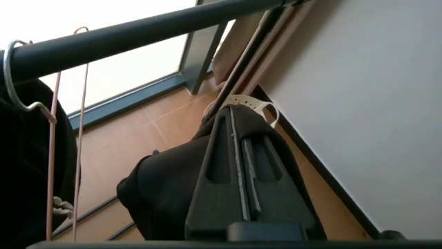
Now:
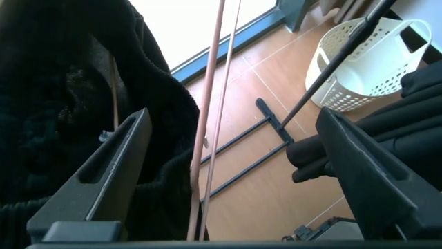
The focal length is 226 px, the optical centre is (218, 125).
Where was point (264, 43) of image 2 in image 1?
[167, 100]
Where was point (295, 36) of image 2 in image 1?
[193, 98]
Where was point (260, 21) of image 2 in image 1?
[164, 81]
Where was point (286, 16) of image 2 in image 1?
[186, 80]
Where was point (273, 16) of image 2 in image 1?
[176, 79]
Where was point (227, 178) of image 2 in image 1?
[115, 230]
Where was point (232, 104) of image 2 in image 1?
[129, 153]
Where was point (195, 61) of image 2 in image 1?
[96, 109]
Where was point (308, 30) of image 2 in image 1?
[204, 94]
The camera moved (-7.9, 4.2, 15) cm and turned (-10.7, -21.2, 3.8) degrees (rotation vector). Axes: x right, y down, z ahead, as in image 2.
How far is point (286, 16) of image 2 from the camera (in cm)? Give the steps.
In image 1: (186, 80)
Lens distortion: small
Without the rotation = (186, 80) rotated by (10.7, 21.2, -3.8) degrees = (267, 32)
Disparity in x = 267 - 286 = -19 px
Pixels from centre = 267 - 218 = 49 px
Depth = (focal length * move right - pixels from centre * move ahead) / disparity = (226 * (-7.9) - 49 * 15) / (-19) = (-1785.4 - 735) / (-19) = -2520.4 / (-19) = 132.7 cm
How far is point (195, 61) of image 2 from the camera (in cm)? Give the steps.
In image 1: (96, 109)
Lens distortion: small
Without the rotation = (96, 109) rotated by (10.7, 21.2, -3.8) degrees = (186, 74)
Disparity in y = 74 - 61 = 13 px
Pixels from centre = 74 - 125 = -51 px
Depth = (focal length * move down - pixels from centre * move ahead) / disparity = (226 * 4.2 - (-51) * 15) / 13 = (949.2 - (-765)) / 13 = 1714.2 / 13 = 131.9 cm
